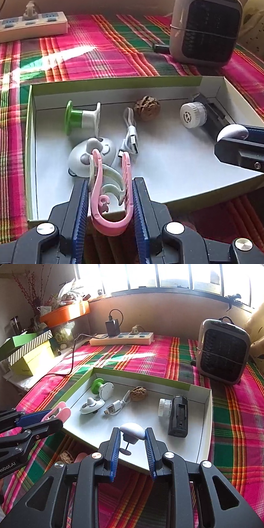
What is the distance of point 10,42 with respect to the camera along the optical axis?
1.142 ft

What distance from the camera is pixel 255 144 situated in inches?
5.47

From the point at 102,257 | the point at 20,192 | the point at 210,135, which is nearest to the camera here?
the point at 102,257

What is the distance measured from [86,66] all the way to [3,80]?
12.0cm

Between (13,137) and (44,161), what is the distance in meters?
0.05

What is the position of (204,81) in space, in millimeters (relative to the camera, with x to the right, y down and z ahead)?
(94, -64, 276)

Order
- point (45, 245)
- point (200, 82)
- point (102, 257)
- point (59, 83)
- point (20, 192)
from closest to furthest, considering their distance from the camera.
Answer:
point (45, 245) < point (102, 257) < point (20, 192) < point (59, 83) < point (200, 82)

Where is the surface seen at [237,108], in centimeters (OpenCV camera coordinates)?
(13.3, -2.8, 26.4)

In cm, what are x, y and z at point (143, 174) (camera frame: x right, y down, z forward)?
(1.0, 3.7, 19.9)

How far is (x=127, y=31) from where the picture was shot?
438 mm

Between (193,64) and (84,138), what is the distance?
0.24 m

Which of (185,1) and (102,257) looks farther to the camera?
(185,1)

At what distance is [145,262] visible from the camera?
6.8 cm

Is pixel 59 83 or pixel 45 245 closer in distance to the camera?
pixel 45 245

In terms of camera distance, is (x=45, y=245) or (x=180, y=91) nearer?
(x=45, y=245)

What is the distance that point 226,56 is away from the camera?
0.35 m

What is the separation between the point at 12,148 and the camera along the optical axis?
195mm

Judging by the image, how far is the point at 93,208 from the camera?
104 mm

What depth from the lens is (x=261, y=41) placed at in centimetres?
67.9

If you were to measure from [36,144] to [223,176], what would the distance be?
0.18m

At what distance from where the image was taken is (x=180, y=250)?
67 mm

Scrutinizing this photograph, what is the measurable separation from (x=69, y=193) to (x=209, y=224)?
120 millimetres

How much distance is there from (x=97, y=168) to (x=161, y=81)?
165mm
